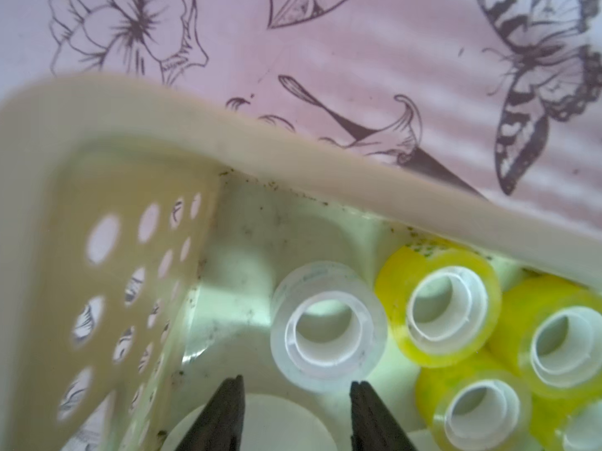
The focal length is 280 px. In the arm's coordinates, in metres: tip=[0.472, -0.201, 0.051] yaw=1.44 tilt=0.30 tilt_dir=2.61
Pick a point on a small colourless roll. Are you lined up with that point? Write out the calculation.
Small colourless roll: pixel (326, 376)
Where the gripper would land: (291, 348)
Gap right in the image ≈ 0.016 m
Gap up in the image ≈ -0.015 m
Image right, in the arm's axes = (cos(yaw), sin(yaw)) = (cos(1.44), sin(1.44)) = (0.130, 0.991)
Image up, in the arm's axes = (-sin(yaw), cos(yaw)) = (-0.991, 0.130)
Move = gap right * image right + gap up * image up = 0.016 * (0.130, 0.991) + (-0.015) * (-0.991, 0.130) = (0.017, 0.014) m
Target = tip + move = (0.472, -0.201) + (0.017, 0.014) = (0.489, -0.187) m
Distance to move = sqrt(0.017^2 + 0.014^2) = 0.022 m
Lined up (within 0.02 m)? 0.022 >= 0.02, so no
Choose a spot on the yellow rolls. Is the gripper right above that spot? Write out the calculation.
Yellow rolls: pixel (391, 290)
Where the gripper would land: (291, 348)
Gap right in the image ≈ 0.041 m
Gap up in the image ≈ 0.025 m
Image right, in the arm's axes = (cos(yaw), sin(yaw)) = (cos(1.44), sin(1.44)) = (0.130, 0.991)
Image up, in the arm's axes = (-sin(yaw), cos(yaw)) = (-0.991, 0.130)
Move = gap right * image right + gap up * image up = 0.041 * (0.130, 0.991) + 0.025 * (-0.991, 0.130) = (-0.019, 0.044) m
Target = tip + move = (0.472, -0.201) + (-0.019, 0.044) = (0.453, -0.157) m
Distance to move = sqrt((-0.019)^2 + 0.044^2) = 0.048 m
Lined up (within 0.02 m)? 0.048 >= 0.02, so no
